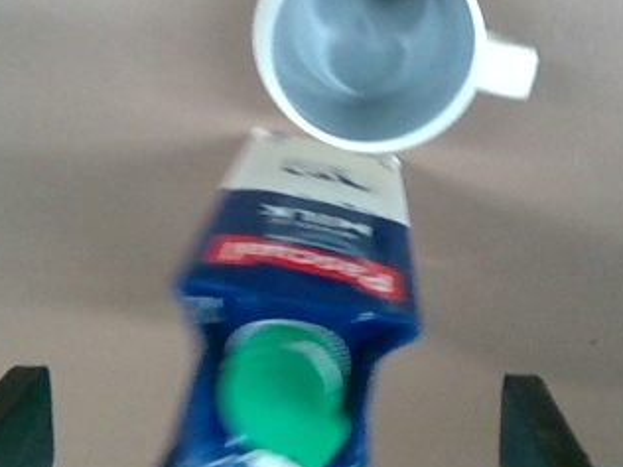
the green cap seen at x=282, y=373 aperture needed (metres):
0.035
